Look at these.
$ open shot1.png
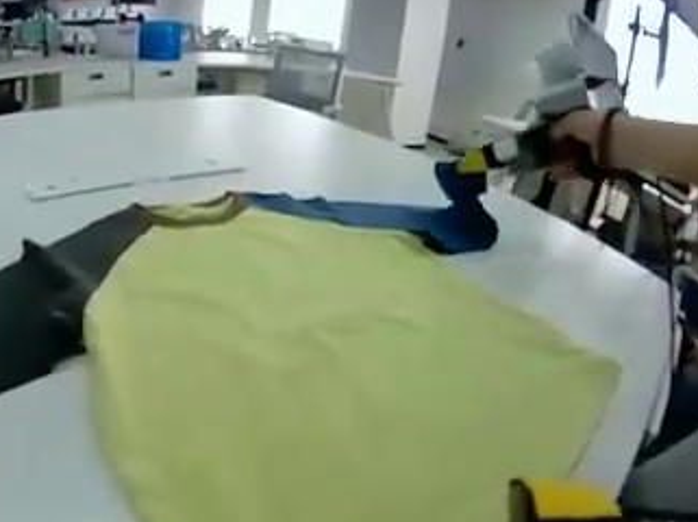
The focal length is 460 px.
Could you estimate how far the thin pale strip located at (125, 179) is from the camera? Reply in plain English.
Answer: The camera is 52.2 cm from the thin pale strip located at (125, 179).
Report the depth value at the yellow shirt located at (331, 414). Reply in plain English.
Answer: 25.4 cm or so.
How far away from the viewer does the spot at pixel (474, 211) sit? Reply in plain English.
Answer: Roughly 55.4 cm from the viewpoint.
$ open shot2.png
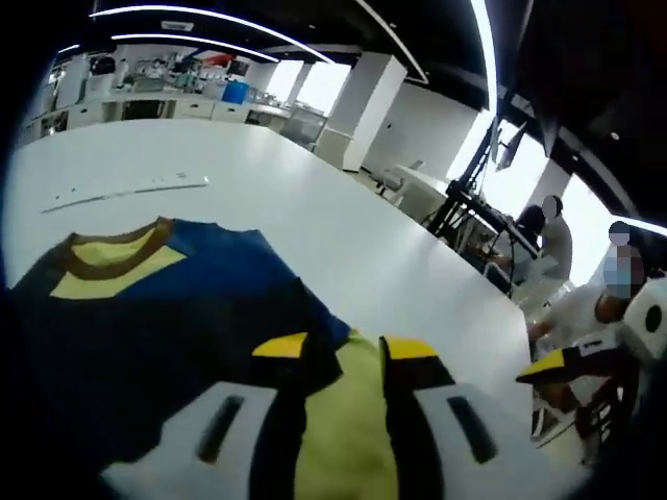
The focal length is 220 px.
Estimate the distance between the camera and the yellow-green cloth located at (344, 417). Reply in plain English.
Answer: Roughly 11.5 cm.
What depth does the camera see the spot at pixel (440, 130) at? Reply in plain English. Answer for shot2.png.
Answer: Around 397.4 cm.
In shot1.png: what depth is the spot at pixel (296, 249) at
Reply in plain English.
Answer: The camera is 42.8 cm from the spot at pixel (296, 249).
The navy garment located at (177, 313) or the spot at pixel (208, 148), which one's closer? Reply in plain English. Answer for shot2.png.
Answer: The navy garment located at (177, 313) is nearer.
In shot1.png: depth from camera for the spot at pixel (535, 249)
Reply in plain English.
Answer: The depth is 59.0 cm.
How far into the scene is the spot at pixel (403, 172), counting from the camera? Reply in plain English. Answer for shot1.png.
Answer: About 77.7 cm.
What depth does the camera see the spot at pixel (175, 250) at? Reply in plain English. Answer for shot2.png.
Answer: That's 15.9 cm.
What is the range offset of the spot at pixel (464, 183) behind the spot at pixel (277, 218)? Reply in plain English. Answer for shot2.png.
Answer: Just about 34.6 cm.
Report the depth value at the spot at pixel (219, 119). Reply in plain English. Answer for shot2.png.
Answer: Estimated at 167.0 cm.
